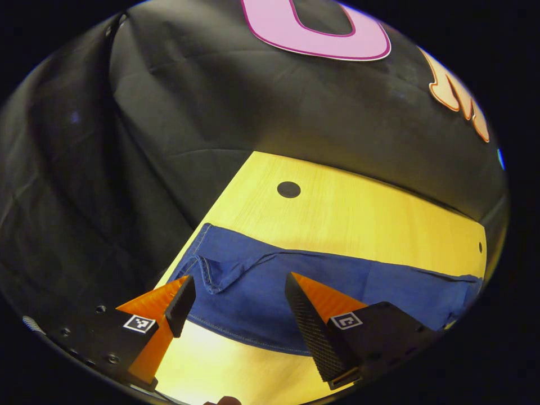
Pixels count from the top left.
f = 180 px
how much further back is the surface at 233,287 compared to the surface at 352,313
169mm
What's the straight distance from the surface at 233,287 over to the surface at 245,273?
31mm
Work out how far the surface at 265,235 is from the camera's viewpoint.
324mm
Camera-to-surface at 184,221 range?
737mm
How far from the camera would you say the surface at 122,168 is?
426mm
